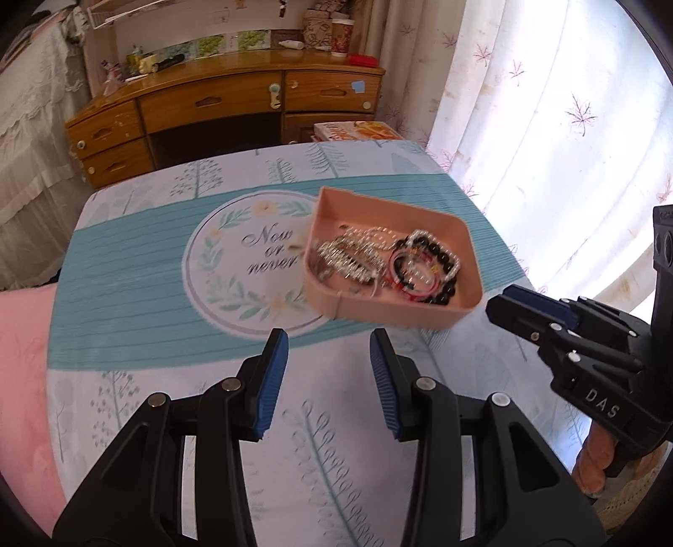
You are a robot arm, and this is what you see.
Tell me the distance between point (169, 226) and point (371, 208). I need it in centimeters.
25.7 cm
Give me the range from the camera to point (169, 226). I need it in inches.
11.4 in
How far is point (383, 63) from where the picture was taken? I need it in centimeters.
71.9 cm
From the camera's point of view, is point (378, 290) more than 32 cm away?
no
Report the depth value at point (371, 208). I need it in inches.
11.4 in
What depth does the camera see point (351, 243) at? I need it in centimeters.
27.0 cm
